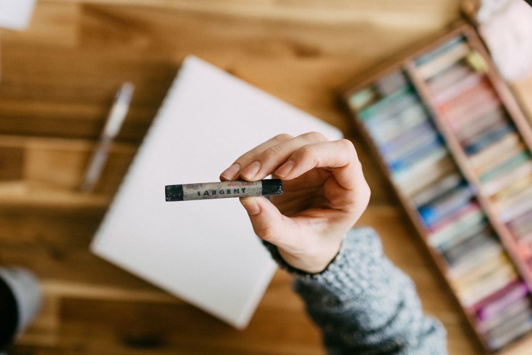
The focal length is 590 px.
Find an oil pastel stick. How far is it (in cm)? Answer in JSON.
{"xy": [223, 189], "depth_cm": 38.8}
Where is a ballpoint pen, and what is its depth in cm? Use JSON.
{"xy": [107, 136], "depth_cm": 63.5}
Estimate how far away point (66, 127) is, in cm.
64.6
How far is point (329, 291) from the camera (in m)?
0.490
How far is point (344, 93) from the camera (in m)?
0.623
